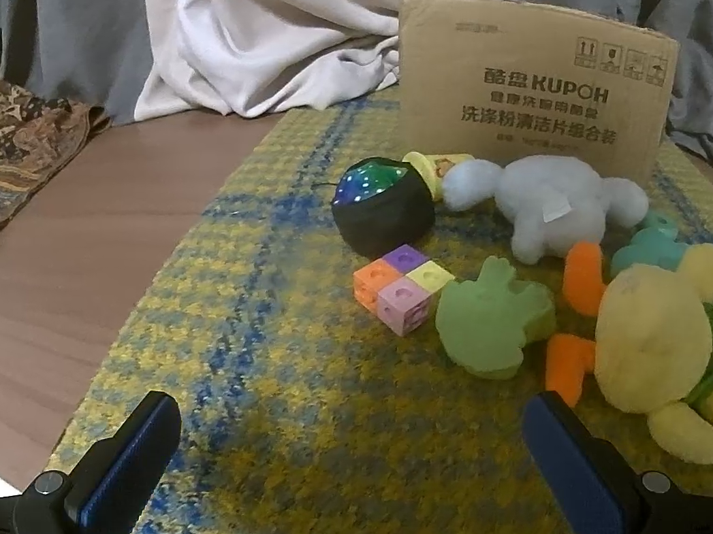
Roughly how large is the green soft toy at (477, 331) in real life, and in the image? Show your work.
True span ≈ 5.0 cm
Edge pixels: (452, 361), (524, 279)
Span in pixels = sqrt((524 - 452)^2 + (361 - 279)^2) = 109 px
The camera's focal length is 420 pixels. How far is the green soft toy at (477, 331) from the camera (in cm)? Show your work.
Distance = focal length * true span / span in pixels = 420 * 5.0 / 109 = 19.3 cm
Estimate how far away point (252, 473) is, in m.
0.158
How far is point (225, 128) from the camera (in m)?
0.482
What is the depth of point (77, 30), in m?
0.503
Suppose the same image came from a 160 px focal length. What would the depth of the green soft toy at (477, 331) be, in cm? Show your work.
Distance = focal length * true span / span in pixels = 160 * 5.0 / 109 = 7.3 cm
